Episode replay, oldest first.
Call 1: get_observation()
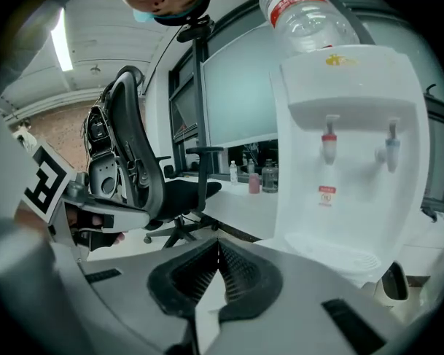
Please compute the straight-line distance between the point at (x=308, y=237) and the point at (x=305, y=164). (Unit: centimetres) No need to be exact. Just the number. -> 17
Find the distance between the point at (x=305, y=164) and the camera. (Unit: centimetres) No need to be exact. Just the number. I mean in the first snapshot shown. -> 19
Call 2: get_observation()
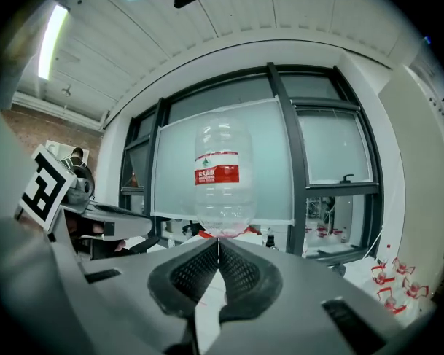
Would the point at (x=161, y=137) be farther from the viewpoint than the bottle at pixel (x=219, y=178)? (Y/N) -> Y
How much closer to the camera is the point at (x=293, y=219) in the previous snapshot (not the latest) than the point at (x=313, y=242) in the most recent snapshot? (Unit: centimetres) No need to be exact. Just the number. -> 80
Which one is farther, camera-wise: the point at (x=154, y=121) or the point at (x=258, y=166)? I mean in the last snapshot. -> point at (x=154, y=121)
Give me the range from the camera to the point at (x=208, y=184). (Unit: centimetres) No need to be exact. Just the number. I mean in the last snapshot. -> 34
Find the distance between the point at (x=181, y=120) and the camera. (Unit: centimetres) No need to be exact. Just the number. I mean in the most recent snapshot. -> 129
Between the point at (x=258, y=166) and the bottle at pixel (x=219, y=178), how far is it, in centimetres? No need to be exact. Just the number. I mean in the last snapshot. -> 69
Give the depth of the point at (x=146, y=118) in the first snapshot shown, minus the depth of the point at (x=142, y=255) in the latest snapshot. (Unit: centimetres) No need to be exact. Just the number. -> 202
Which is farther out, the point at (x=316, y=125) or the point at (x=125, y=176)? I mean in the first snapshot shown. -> point at (x=125, y=176)
